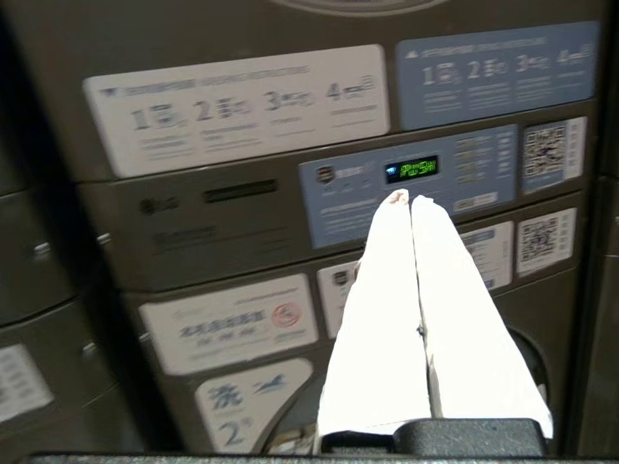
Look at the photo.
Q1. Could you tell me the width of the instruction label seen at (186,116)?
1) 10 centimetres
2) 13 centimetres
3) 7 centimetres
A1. 1

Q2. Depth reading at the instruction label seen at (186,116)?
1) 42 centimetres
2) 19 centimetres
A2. 1

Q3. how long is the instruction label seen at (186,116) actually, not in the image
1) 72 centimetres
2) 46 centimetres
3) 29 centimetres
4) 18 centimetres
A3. 3

